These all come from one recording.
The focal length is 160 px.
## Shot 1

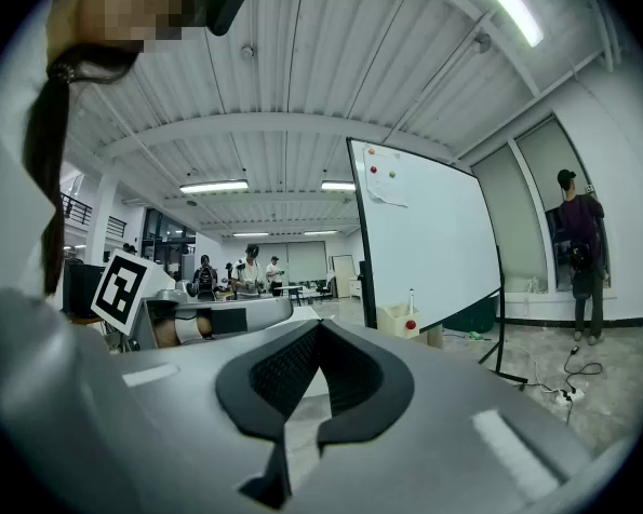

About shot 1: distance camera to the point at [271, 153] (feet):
6.8
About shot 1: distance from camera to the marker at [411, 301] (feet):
1.7
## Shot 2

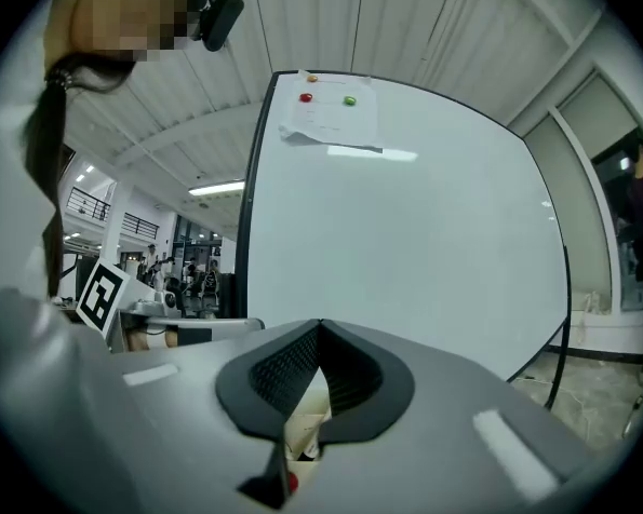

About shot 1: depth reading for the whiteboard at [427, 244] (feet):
2.1
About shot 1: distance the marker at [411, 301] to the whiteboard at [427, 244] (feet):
0.9
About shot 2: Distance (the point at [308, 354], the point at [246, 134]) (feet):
7.8
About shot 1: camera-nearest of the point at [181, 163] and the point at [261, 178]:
point at [181, 163]
